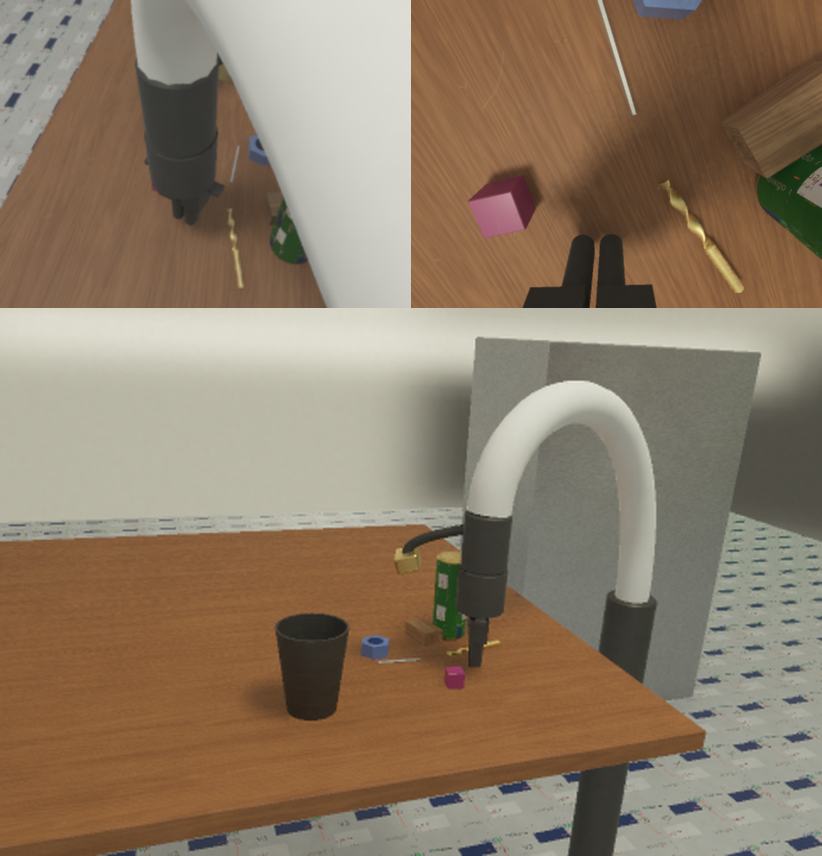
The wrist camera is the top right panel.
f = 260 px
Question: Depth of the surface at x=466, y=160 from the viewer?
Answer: 15.0 cm

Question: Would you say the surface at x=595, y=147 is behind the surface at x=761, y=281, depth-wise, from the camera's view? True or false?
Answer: false

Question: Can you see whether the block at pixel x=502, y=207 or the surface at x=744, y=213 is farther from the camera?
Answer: the surface at x=744, y=213

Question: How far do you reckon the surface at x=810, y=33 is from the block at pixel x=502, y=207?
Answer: 18.7 cm

